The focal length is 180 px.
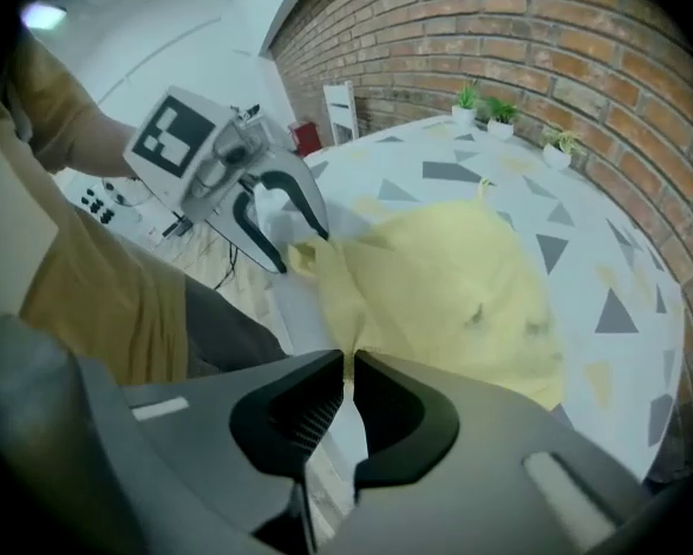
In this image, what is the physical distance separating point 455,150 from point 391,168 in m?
0.145

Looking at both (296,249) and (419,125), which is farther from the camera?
(419,125)

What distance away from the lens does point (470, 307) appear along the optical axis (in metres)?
0.132

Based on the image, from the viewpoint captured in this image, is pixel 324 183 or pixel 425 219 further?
pixel 324 183

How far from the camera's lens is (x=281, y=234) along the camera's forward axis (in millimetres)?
236

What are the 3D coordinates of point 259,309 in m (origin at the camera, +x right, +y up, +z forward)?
(-0.565, -0.215, 1.085)

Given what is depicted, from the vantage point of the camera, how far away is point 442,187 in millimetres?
215

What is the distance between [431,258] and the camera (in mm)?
165

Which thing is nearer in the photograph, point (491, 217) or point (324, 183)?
point (491, 217)

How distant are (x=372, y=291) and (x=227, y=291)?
1.412 meters

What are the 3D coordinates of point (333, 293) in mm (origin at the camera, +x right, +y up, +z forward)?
(-12, -14, 160)

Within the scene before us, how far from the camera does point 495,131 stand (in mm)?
246

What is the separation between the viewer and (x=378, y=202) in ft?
0.737

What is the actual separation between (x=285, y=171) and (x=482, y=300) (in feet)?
0.710

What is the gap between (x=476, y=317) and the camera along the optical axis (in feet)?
0.422

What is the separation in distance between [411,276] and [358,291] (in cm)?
5.1

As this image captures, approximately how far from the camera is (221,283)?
126.2cm

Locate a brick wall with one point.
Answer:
(540, 41)
